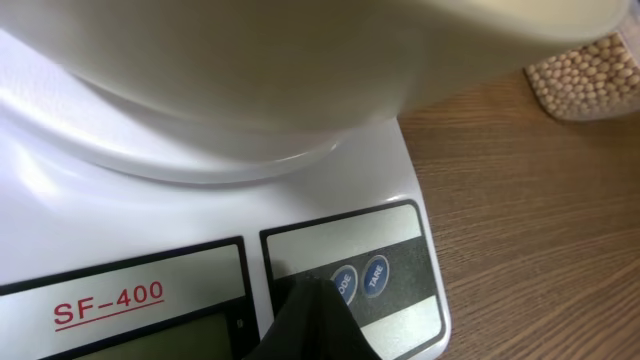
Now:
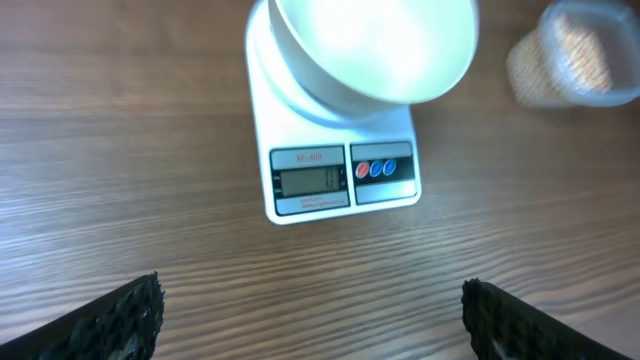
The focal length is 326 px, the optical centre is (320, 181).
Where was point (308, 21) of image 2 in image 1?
out of view
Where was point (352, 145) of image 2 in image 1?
[267, 233]
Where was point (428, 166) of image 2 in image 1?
[447, 244]
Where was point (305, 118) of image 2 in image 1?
[100, 169]
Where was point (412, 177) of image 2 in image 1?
[431, 289]
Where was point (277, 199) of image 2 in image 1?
out of view
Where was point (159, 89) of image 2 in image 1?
out of view
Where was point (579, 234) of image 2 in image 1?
out of view
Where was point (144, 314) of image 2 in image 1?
on the gripper
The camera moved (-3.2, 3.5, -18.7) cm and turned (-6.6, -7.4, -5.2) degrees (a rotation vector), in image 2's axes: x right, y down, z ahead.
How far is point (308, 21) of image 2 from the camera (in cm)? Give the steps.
Same point in image 1: out of view, so can't triangulate
Depth ≈ 27.3 cm
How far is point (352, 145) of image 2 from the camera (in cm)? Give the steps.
Same point in image 1: (267, 233)
Lens distortion: small
Without the rotation = (267, 233) rotated by (6.6, 7.4, 5.2) degrees = (307, 192)
Disparity in y = 192 − 145 = 47 px
Pixels from centre = 192 − 181 = 11 px
Depth = (focal length × move down − pixels from centre × move ahead) ÷ disparity = (326 × 3.5 − 11 × (-18.7)) ÷ 47 = (1141 − (-205.7)) ÷ 47 = 1346.7 ÷ 47 = 28.7 cm
